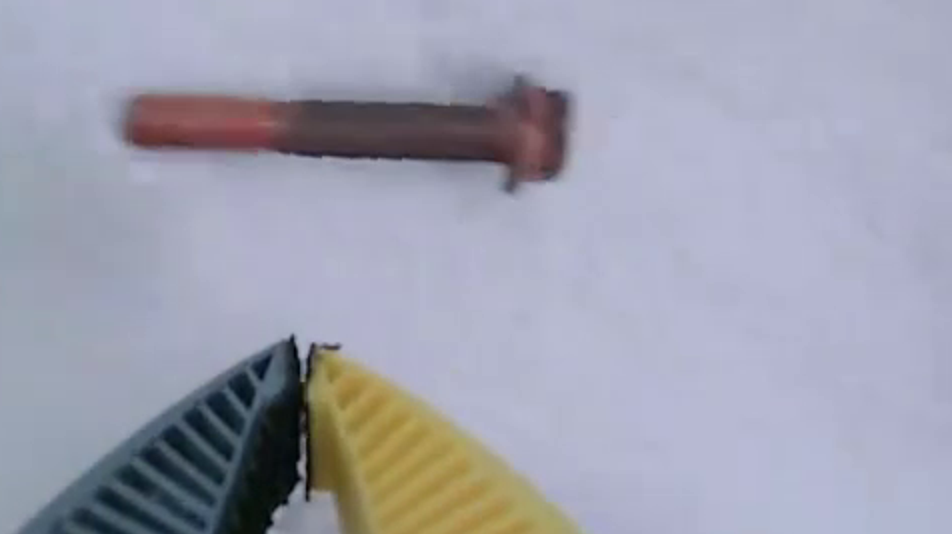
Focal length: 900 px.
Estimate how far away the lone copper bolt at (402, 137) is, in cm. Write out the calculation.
Physical size ≈ 7.7 cm
Edges: (155, 149), (569, 130)
Size in pixels = √((569 − 155)² + (149 − 130)²) = 414 px
Distance from the camera = focal length × physical size / size in pixels = 900 × 7.7 / 414 = 16.7 cm
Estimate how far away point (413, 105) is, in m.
0.166
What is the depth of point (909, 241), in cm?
18.1
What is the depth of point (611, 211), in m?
0.177
